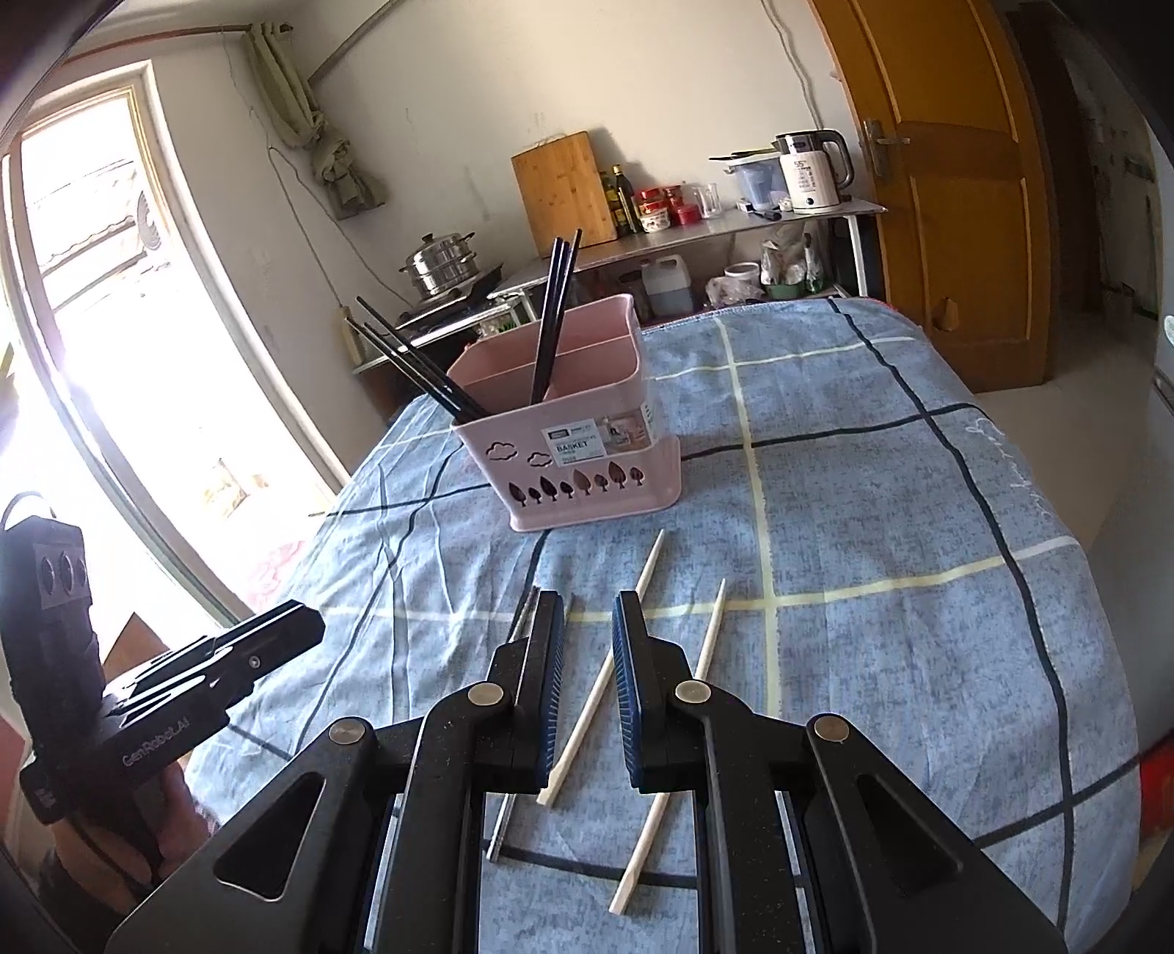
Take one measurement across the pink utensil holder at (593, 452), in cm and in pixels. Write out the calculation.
Real size ≈ 14.3 cm
Edges: (472, 457), (654, 396)
Apparent size = √((654 − 472)² + (457 − 396)²) = 192 px
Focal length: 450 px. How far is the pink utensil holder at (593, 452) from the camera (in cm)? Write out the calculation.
Distance from the camera = focal length × real size / apparent size = 450 × 14.3 / 192 = 33.5 cm
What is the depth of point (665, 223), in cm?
131.0
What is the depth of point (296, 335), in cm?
127.3
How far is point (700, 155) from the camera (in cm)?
122.1
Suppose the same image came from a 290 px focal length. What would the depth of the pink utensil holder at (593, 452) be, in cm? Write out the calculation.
Distance from the camera = focal length × real size / apparent size = 290 × 14.3 / 192 = 21.6 cm
